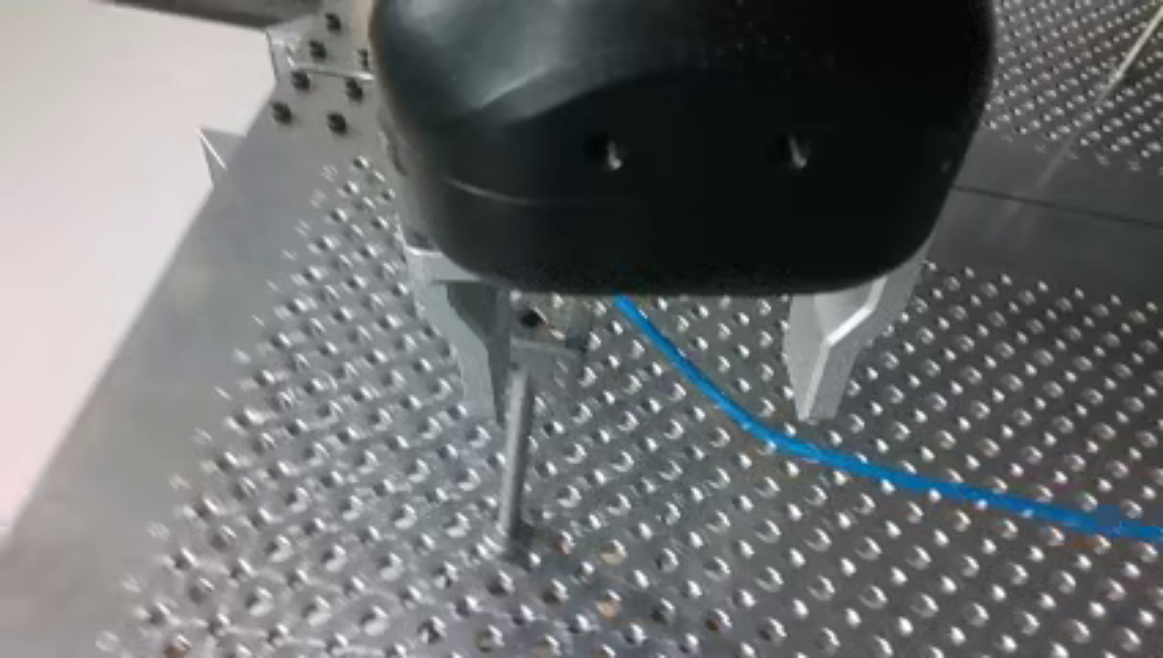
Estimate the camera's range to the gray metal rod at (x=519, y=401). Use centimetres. 24.2 centimetres
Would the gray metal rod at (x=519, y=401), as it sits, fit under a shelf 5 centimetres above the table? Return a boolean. false
